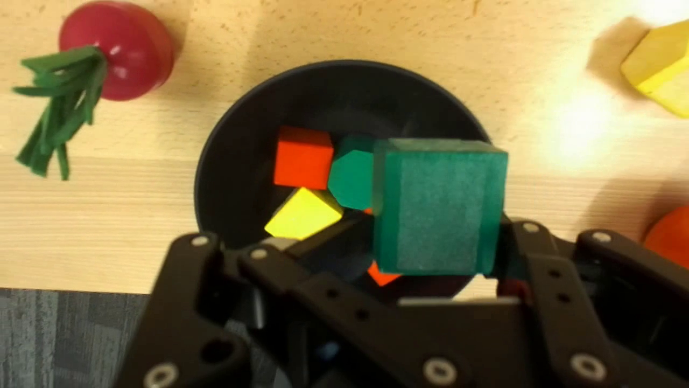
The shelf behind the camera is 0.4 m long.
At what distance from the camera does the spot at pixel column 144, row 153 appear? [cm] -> 28cm
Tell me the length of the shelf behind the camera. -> 0.4 m
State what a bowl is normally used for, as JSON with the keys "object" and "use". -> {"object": "bowl", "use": "holding food or small items"}
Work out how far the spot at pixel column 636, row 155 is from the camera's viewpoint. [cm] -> 27cm
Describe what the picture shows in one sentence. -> A black gripper holds a green block above a black bowl containing colourful blocks on a light wooden surface, with a red radish-like item nearby.
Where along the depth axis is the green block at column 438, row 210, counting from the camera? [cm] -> 13cm
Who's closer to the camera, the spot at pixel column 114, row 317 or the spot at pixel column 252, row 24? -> the spot at pixel column 252, row 24
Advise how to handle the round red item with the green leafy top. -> Grip its round body gently.
